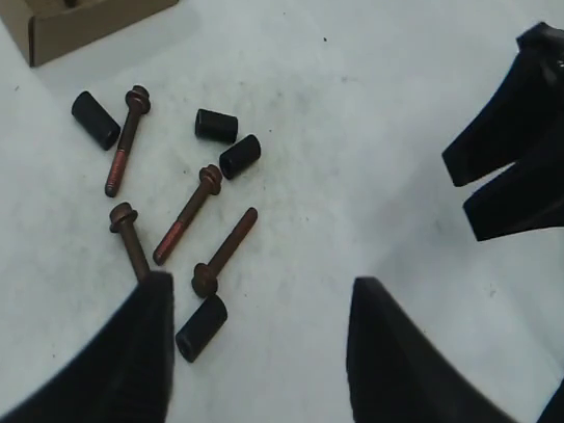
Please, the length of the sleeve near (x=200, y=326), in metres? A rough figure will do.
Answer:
about 0.03 metres
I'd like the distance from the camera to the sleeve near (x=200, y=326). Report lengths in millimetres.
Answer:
about 279 millimetres
